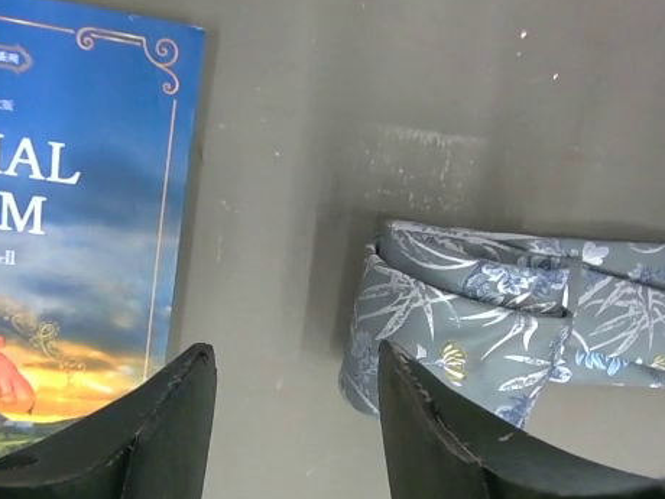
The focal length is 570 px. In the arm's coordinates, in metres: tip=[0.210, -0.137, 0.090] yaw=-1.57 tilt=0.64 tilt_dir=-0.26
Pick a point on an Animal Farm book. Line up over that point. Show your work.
Animal Farm book: at (9, 130)
Where the gripper would land: (259, 281)
Offset right in the picture ≈ -0.083 m
Offset up in the picture ≈ 0.059 m
Picture right, in the arm's axes = (cos(yaw), sin(yaw)) = (cos(-1.57), sin(-1.57)) = (0.001, -1.000)
Picture up, in the arm's axes = (-sin(yaw), cos(yaw)) = (1.000, 0.001)
Move = offset right × picture right + offset up × picture up = -0.083 × (0.001, -1.000) + 0.059 × (1.000, 0.001) = (0.059, 0.083) m
New position = tip + move = (0.210, -0.137) + (0.059, 0.083) = (0.269, -0.054) m
Distance to move = √(0.059² + 0.083²) = 0.102 m
Lined up already (within 0.02 m)? 0.102 ≥ 0.02, so no
